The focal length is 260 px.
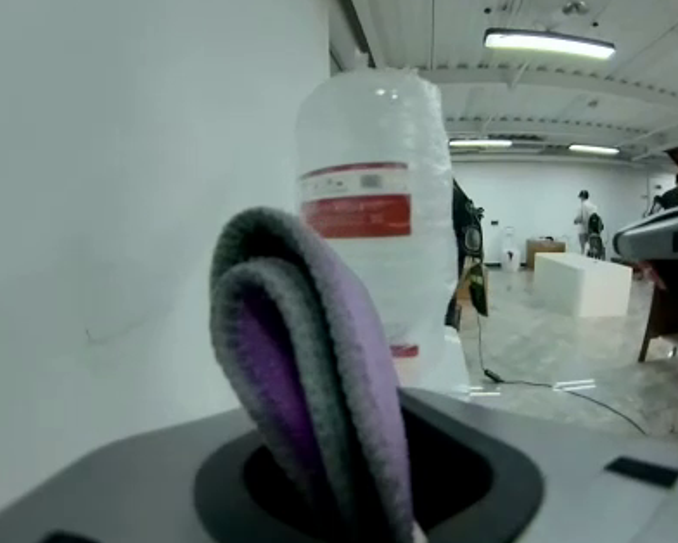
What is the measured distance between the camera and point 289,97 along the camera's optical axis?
0.87m

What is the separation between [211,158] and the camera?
55.3 cm

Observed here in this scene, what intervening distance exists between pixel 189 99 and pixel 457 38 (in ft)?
8.40

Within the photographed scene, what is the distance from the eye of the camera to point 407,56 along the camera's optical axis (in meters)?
2.08

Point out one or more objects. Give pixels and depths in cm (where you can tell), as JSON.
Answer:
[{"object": "cloth", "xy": [307, 388]}, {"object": "bottle", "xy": [377, 225], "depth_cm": 33.5}]

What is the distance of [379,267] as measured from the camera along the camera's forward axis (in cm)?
34.7

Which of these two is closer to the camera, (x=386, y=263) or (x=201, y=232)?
(x=386, y=263)

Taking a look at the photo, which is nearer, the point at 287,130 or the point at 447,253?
the point at 447,253

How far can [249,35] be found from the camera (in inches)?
23.98

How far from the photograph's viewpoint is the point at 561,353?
1.65 metres

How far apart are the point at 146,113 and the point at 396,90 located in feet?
1.45

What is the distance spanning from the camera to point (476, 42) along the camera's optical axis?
67.65 inches

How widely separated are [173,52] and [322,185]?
466 mm

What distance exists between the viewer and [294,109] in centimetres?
91.7

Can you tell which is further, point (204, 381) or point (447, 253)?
point (204, 381)

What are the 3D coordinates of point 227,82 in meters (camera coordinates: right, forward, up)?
(-0.300, 0.563, 0.484)

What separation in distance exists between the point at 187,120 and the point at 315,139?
0.34 m

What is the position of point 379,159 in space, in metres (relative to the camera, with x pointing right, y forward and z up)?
(0.051, 0.320, 0.146)
